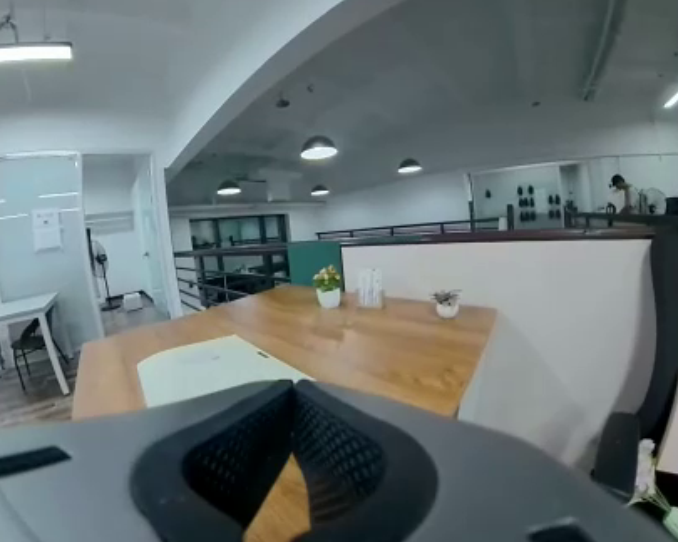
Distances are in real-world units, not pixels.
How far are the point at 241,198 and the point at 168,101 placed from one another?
2702mm

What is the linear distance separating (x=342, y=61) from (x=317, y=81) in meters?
0.526

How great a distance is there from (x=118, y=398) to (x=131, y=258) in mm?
5061

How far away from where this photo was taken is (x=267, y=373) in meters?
0.406

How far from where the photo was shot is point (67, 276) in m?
1.894

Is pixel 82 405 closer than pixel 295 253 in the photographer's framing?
Yes

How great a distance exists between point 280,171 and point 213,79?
3654 mm

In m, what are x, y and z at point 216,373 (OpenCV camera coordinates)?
(-0.208, 0.184, 0.394)

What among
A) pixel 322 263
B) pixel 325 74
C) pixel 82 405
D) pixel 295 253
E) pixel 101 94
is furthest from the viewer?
pixel 325 74

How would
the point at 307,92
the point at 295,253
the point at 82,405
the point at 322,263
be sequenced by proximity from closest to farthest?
the point at 82,405
the point at 322,263
the point at 295,253
the point at 307,92

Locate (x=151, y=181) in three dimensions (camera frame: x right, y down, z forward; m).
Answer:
(-2.393, -1.157, 2.598)

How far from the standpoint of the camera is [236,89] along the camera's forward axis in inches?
58.27

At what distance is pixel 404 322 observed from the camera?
2.432 feet

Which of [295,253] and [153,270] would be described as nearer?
[295,253]

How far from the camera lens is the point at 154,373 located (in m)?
0.383

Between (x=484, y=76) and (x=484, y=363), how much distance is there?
14.621 ft

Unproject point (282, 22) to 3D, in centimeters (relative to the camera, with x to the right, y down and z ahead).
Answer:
(-28.0, -147.9, 108.7)

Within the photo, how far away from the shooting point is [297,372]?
16.45 inches

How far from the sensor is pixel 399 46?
256.7 cm

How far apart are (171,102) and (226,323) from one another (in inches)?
132.44

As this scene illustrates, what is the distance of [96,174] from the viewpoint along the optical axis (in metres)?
3.165

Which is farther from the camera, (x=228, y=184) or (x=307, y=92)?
(x=228, y=184)

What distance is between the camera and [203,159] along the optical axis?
4.613 metres
